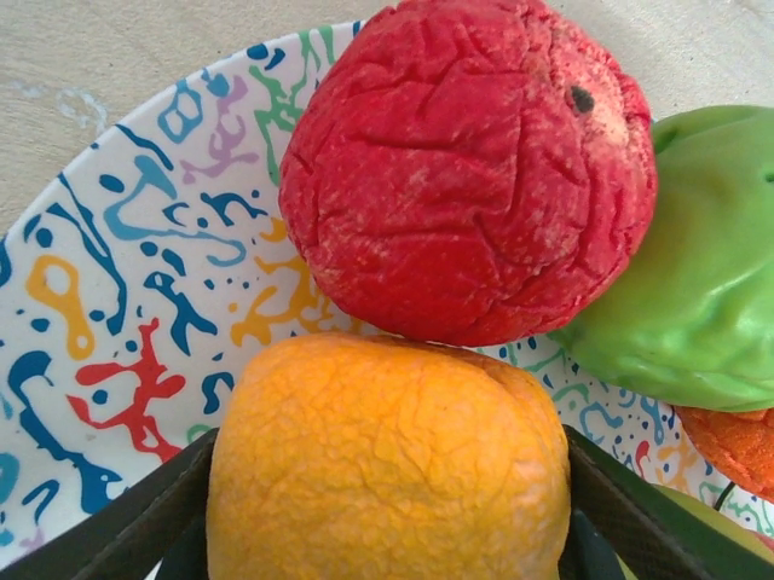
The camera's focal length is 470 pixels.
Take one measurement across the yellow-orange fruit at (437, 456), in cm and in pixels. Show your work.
True span ≈ 6.1 cm
Endpoints: (213, 456), (567, 456)
Span in the image = 567 - 213 = 354 px
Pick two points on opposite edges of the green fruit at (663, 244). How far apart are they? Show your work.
True span ≈ 6.5 cm
Endpoints: (663, 120), (663, 399)
Span in the image = 399 - 120 = 279 px
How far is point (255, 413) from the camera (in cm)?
7.7
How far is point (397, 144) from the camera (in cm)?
6.6
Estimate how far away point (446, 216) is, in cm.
6.6
